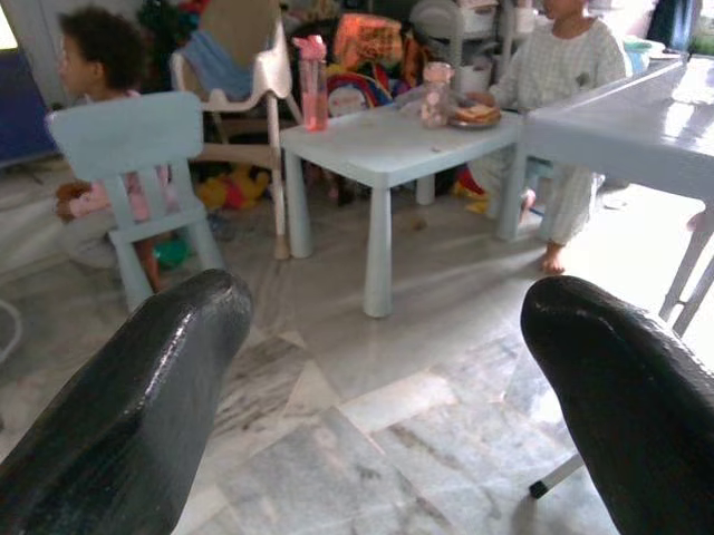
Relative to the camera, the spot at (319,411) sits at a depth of 107.9 cm.
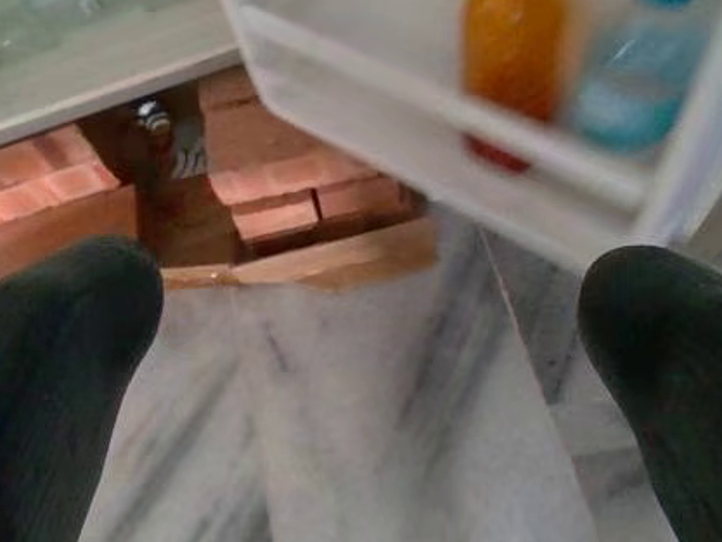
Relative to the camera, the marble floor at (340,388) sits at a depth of 79.3 cm.
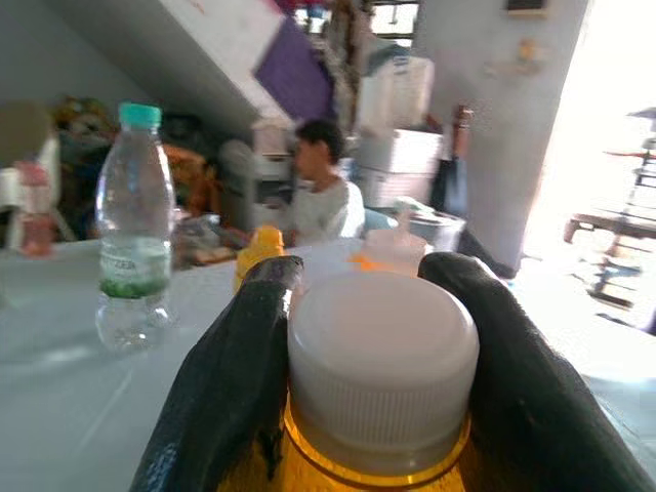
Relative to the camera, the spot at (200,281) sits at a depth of 52.8 cm.
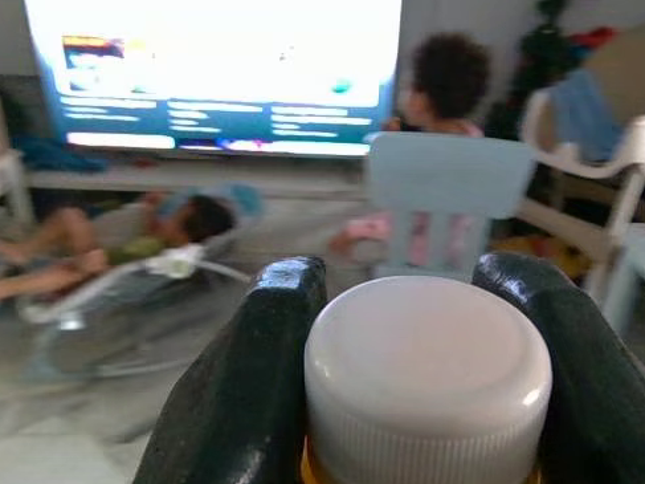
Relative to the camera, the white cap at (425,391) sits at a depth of 5.9 cm.
